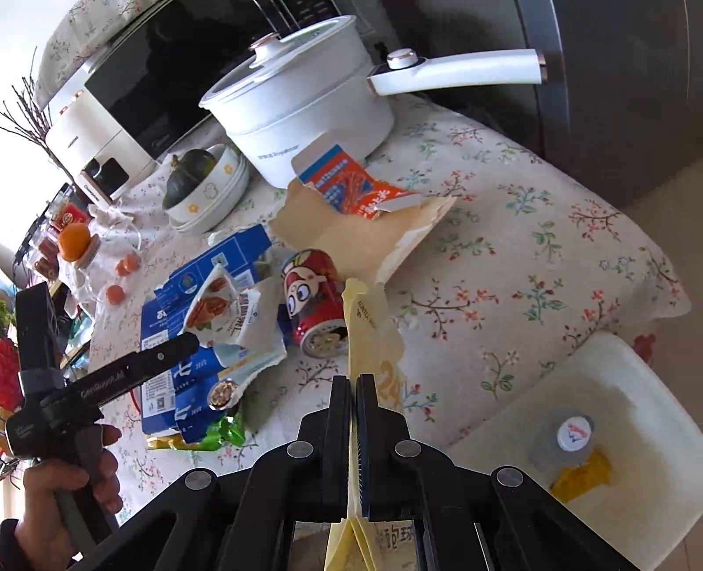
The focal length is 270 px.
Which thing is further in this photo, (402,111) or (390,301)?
(402,111)

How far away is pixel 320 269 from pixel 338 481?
0.673 ft

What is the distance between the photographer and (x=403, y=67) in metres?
0.284

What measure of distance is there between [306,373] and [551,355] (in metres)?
0.201

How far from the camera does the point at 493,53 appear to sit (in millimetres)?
233

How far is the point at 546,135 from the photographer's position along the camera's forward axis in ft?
1.207

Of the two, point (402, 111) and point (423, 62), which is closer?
point (423, 62)

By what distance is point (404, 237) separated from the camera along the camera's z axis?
0.277m

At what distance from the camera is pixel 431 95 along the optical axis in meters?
0.652

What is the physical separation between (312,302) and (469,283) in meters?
0.129

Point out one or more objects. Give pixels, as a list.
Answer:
- yellow pouch (374, 325)
- white bin (650, 422)

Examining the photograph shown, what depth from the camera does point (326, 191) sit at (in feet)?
1.116

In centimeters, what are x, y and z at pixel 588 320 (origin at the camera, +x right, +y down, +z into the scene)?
(17.7, 2.1, 18.0)

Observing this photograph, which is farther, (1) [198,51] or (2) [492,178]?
(1) [198,51]

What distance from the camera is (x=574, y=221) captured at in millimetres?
218

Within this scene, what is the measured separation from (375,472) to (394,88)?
0.379 metres

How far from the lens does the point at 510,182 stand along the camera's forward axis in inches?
10.73

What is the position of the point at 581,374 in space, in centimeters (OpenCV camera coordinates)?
(16.4, 5.9, 17.0)
